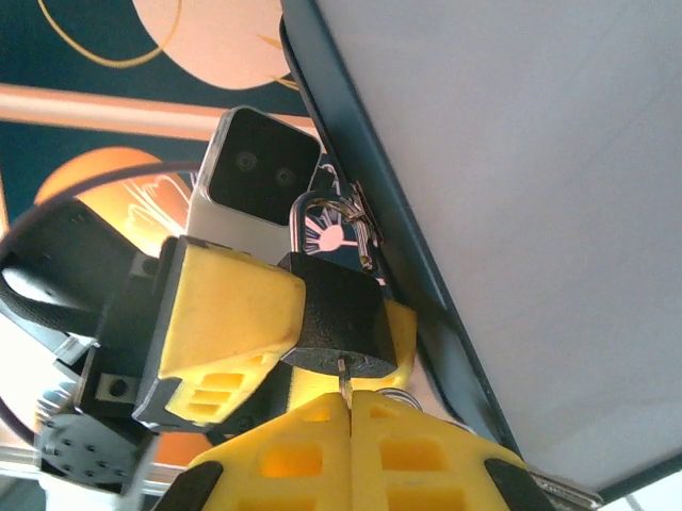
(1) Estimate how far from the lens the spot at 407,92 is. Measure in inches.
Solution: That's 3.3 in.
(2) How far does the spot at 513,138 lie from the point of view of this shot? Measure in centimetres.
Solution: It's about 8.7 cm away.
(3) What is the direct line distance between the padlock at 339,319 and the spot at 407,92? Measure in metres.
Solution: Straight line: 0.054 m.
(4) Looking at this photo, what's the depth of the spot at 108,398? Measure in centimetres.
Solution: Roughly 14.4 cm.
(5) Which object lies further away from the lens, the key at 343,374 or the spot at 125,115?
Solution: I'd go with the spot at 125,115.
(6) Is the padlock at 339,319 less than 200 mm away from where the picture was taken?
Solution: yep
